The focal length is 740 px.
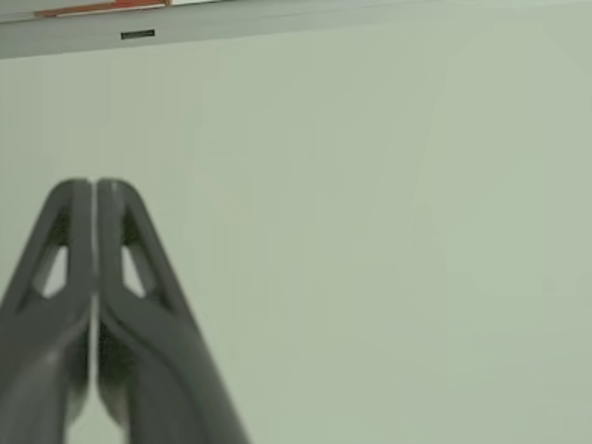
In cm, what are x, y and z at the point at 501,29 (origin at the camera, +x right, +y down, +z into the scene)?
(19.8, -19.3, 79.9)

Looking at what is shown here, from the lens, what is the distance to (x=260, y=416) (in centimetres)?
109.9

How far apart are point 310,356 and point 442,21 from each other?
472mm

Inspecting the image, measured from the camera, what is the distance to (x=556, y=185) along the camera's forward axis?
3.016 ft

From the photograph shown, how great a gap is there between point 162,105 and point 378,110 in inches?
8.95

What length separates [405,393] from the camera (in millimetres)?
1100

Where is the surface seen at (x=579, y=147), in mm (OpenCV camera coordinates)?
(293, -83, 894)

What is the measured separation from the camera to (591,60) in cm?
83.4

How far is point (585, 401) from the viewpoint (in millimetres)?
1130

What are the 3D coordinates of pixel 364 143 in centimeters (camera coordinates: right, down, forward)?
(7.4, -8.8, 85.6)

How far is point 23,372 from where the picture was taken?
6.8 cm

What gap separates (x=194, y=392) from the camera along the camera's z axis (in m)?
0.068

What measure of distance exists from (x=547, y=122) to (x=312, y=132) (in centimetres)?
24.0

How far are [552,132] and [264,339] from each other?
418 mm

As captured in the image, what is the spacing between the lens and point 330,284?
0.971 metres

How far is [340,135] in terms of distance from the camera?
0.844m

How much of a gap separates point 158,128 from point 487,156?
1.173ft
